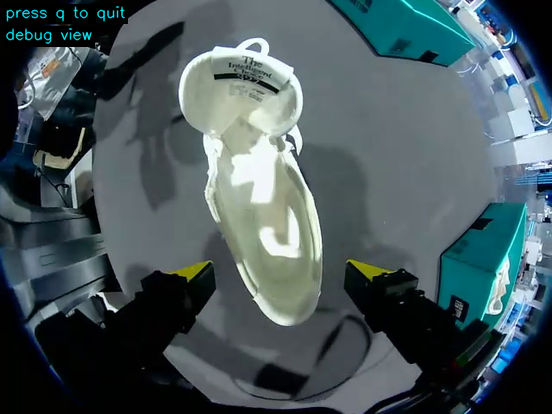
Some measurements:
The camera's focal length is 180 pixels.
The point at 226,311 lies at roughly 22.9 centimeters from the camera.
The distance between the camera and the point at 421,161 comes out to 23.1 centimeters.
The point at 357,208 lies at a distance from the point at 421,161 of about 14.8 centimeters.
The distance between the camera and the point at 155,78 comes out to 22.5 centimeters.
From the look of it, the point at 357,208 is 23.0 centimeters from the camera.
